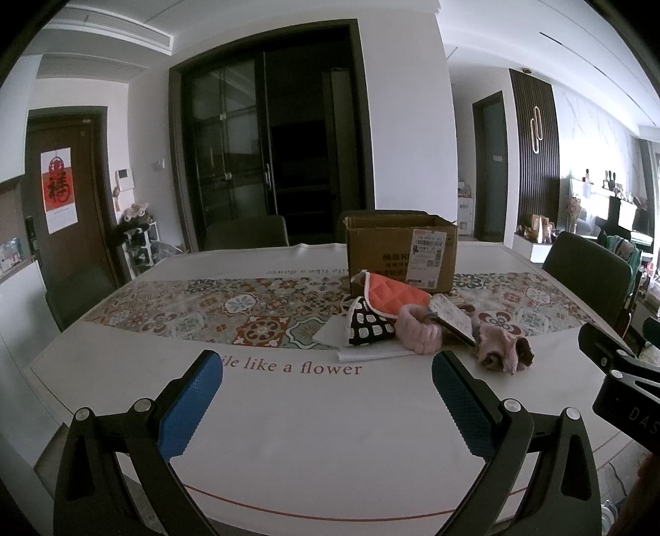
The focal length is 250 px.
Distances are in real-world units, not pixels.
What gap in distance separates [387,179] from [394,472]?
1661 mm

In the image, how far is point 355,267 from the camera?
0.518m

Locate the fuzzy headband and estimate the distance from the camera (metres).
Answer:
[417, 334], 0.362 metres

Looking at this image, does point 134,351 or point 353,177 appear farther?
point 353,177

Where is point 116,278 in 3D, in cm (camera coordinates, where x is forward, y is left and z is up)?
(178.5, 198.9, 1.9)

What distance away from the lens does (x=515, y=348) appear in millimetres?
290

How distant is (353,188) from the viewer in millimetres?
1761

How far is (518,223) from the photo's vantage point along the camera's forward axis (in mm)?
2220

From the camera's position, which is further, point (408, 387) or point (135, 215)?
point (135, 215)

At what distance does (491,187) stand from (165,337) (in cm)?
386.8

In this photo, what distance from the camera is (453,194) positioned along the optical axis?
5.102ft

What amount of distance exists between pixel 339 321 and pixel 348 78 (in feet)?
5.991

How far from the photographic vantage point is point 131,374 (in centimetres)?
33.9

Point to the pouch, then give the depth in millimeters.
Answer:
(367, 330), 390 millimeters

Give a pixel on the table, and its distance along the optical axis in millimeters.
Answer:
(289, 445), 246 millimeters

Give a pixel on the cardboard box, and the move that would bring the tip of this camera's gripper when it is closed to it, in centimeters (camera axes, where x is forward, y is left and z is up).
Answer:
[384, 252], offset (37.0, -11.5, 9.2)

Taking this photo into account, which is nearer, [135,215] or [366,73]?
[366,73]

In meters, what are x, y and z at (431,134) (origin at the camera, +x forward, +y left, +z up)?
(1.396, -0.702, 0.984)

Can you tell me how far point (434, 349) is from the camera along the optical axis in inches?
14.35

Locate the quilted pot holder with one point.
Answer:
(392, 298)

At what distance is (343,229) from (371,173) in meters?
0.839

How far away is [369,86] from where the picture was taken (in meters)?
1.305
